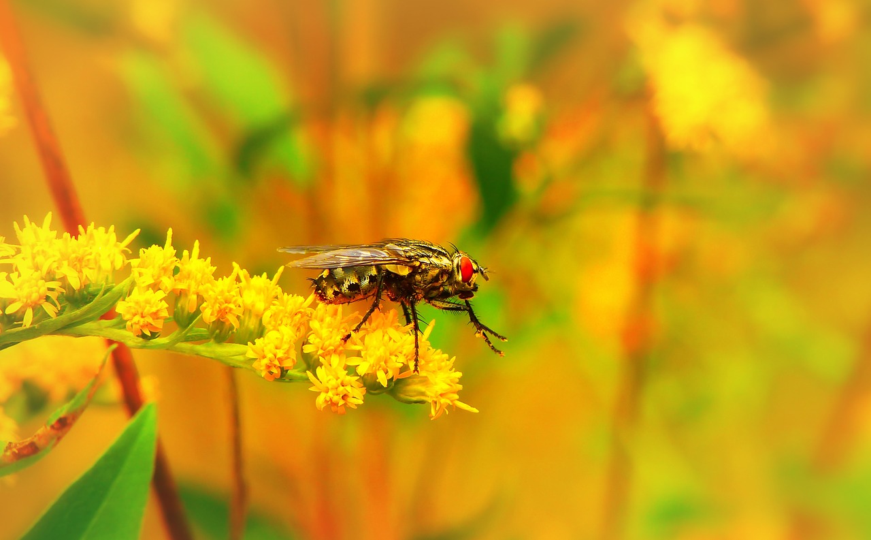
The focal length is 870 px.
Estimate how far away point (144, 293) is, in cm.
4.3
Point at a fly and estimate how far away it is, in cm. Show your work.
Pixel: (397, 278)
Edges: (279, 249), (507, 340)
Size in the image = √((507 − 279)² + (340 − 249)²) = 245 px
True size ≈ 1.5 cm
Depth = focal length × true size ÷ size in the image = 870 × 1.5 ÷ 245 = 5.3 cm
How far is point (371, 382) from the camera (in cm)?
4.6
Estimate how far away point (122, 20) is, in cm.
7.2
